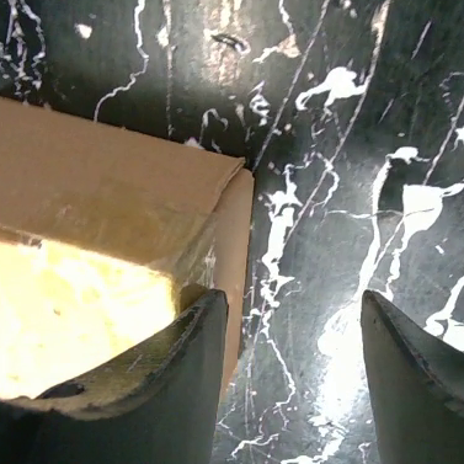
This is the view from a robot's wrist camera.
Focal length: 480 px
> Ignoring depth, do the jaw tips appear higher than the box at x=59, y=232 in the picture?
No.
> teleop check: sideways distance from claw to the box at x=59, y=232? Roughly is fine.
Left by 0.06 metres.
